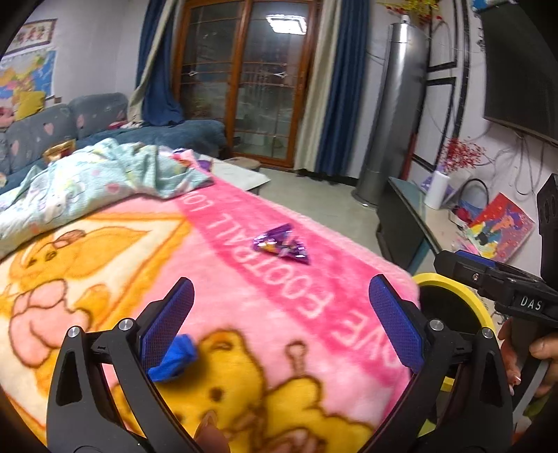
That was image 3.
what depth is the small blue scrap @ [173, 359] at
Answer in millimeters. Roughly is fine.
134
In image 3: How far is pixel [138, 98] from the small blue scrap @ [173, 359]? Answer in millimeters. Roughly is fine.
2607
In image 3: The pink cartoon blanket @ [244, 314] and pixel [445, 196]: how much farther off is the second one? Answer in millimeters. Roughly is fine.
747
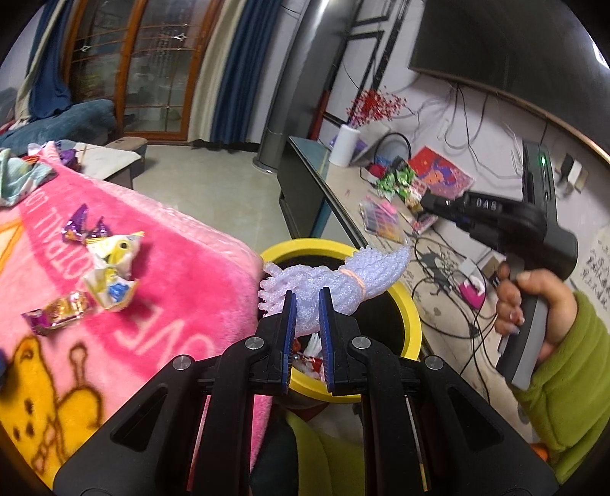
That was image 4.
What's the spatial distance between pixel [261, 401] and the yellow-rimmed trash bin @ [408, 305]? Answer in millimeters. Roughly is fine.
270
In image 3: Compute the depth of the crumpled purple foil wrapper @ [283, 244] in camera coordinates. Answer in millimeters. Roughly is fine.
302
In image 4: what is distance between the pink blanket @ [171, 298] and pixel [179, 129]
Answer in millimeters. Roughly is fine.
2348
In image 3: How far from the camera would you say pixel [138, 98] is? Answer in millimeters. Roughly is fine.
1711
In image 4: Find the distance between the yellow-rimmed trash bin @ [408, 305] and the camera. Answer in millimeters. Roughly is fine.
350
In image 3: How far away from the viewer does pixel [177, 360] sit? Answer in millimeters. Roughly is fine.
136
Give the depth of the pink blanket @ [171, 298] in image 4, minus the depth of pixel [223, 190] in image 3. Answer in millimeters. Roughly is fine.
-279
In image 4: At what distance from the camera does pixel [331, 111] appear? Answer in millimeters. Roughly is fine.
1676
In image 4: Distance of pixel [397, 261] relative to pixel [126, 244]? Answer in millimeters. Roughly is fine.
258
